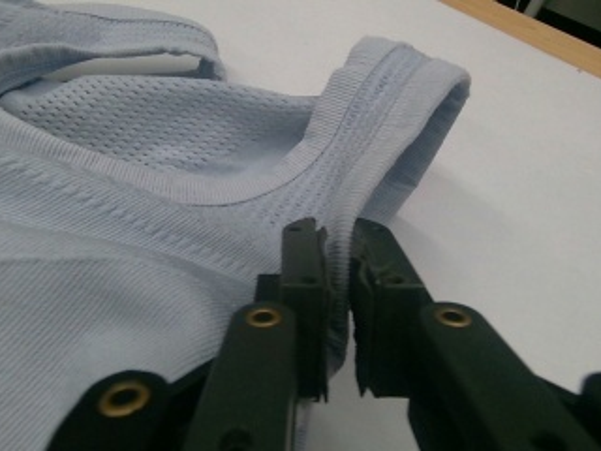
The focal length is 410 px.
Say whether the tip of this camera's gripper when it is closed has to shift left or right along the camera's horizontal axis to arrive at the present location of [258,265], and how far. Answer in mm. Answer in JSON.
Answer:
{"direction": "left", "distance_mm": 24}

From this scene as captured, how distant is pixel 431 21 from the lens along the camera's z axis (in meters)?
0.298

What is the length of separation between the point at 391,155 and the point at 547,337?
4.15 inches

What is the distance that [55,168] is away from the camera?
160 mm

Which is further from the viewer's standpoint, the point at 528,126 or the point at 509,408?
the point at 528,126

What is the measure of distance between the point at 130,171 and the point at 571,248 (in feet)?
0.654

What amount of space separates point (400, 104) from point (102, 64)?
0.515 feet

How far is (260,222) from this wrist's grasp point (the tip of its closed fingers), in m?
0.056

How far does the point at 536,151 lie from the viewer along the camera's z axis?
0.742ft

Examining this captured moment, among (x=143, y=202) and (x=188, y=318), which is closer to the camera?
(x=188, y=318)

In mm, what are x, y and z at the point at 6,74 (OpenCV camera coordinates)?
(-137, -71, 188)

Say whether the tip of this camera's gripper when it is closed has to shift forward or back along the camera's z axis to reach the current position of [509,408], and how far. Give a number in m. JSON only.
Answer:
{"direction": "back", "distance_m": 0.063}

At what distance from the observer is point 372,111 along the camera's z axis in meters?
0.135

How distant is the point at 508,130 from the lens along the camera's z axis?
0.233m

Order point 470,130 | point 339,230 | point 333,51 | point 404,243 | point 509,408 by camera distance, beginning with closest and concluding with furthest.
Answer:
1. point 509,408
2. point 339,230
3. point 404,243
4. point 470,130
5. point 333,51

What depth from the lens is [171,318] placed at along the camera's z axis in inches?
4.87

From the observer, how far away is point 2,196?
0.500ft

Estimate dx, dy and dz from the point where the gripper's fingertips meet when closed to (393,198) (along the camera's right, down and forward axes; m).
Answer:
(0.032, -0.018, 0.062)

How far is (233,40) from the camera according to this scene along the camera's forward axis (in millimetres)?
249

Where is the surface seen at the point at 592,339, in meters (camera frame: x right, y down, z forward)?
(0.116, 0.045, 0.162)

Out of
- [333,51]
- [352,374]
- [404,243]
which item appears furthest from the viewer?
[333,51]

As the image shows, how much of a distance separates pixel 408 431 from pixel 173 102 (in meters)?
0.163

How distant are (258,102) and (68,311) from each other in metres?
0.120

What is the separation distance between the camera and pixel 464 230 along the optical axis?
18.6 centimetres

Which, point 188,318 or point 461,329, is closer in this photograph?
point 461,329

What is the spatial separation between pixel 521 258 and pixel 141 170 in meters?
0.168

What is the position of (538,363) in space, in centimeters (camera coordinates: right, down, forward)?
(8.9, 5.2, 15.3)
